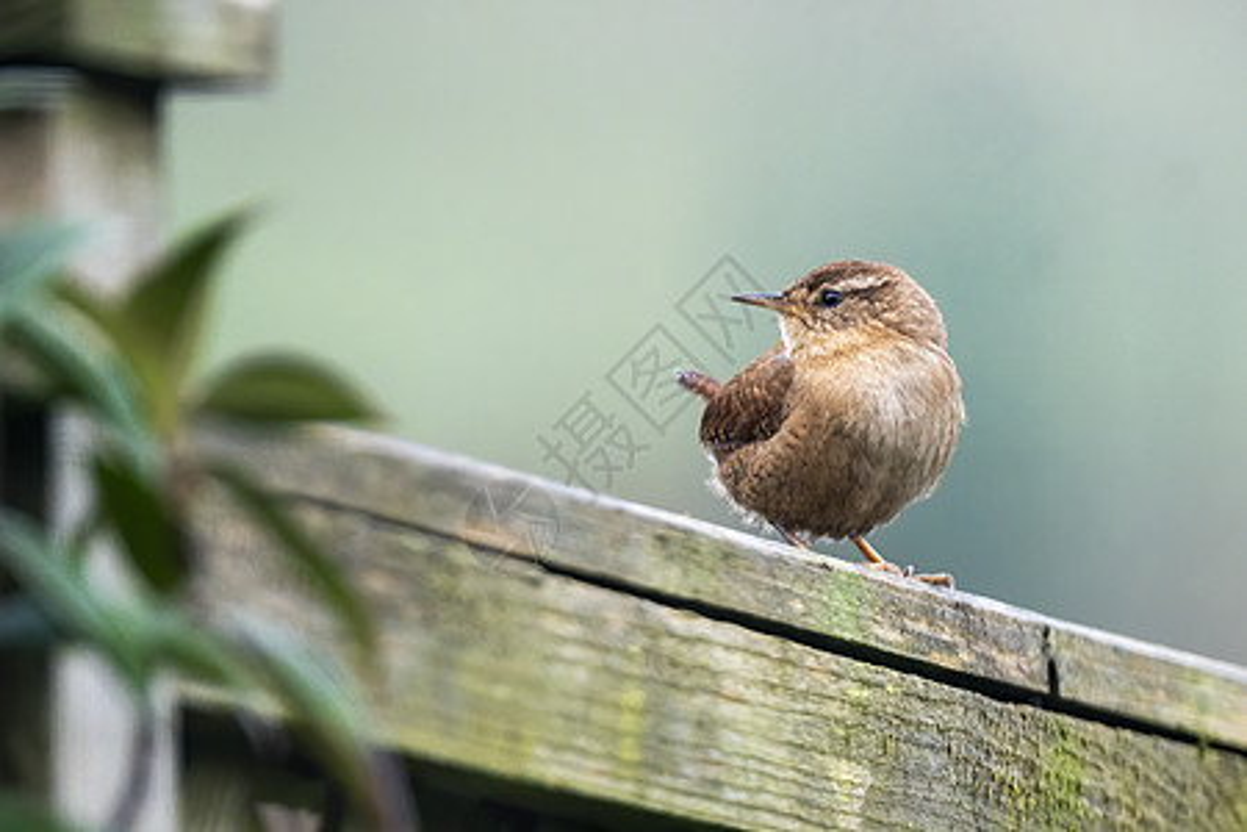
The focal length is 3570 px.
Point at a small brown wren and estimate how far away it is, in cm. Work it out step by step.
Position in the image: (838, 409)
Opposite edges: (785, 539), (896, 270)
Apparent size = sqrt((896 - 785)**2 + (539 - 270)**2) = 291 px
Physical size ~ 7.2 cm
Distance = focal length * physical size / apparent size = 3570 * 7.2 / 291 = 88.3 cm
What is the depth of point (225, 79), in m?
0.456
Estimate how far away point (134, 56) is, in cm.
45.5
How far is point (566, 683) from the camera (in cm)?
50.6
